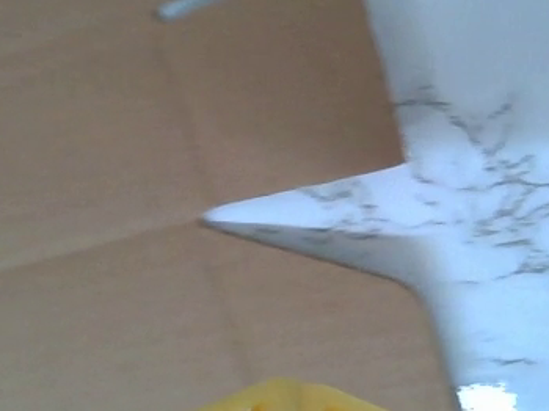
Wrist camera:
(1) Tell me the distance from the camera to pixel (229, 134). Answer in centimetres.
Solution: Along the camera's viewing axis, pixel (229, 134) is 14.4 cm out.
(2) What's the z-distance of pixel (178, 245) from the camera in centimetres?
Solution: By my estimate, pixel (178, 245) is 15.5 cm from the camera.
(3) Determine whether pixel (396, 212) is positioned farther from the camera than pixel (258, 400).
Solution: yes
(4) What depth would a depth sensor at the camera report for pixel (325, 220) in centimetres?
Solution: The camera is separated from pixel (325, 220) by 14.4 cm.
